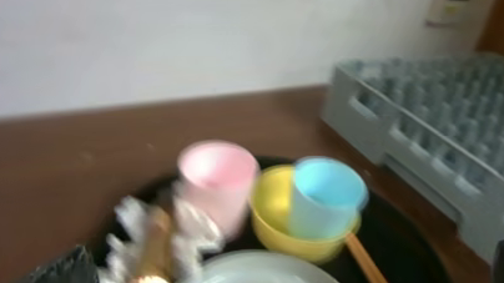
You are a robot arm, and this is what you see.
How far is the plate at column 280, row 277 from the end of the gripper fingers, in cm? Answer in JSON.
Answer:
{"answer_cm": 33.8}
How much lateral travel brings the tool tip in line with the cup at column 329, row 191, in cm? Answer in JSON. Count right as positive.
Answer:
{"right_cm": 3.6}
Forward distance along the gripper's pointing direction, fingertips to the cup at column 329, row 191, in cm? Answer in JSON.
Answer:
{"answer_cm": 29.4}
